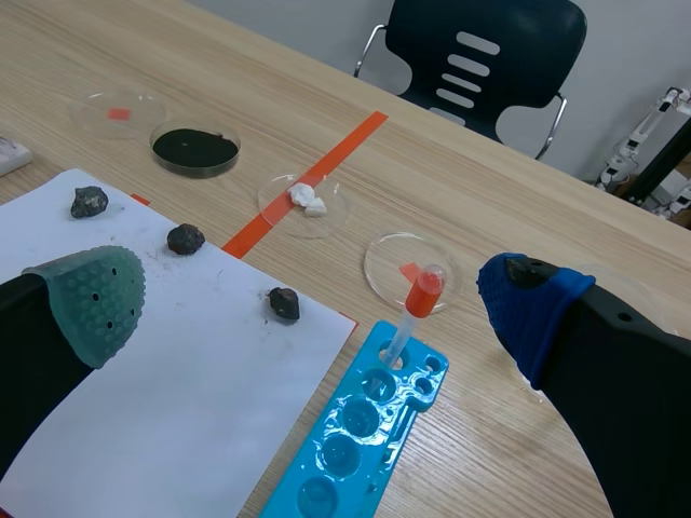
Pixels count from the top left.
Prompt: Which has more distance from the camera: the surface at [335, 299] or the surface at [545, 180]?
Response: surface at [545, 180]

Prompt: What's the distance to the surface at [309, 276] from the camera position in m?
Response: 0.367

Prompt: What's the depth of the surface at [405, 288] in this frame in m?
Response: 0.380

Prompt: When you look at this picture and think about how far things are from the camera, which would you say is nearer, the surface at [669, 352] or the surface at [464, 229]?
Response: surface at [669, 352]

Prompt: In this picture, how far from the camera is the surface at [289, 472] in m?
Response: 0.238

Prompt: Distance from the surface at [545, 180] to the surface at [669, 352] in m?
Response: 0.541

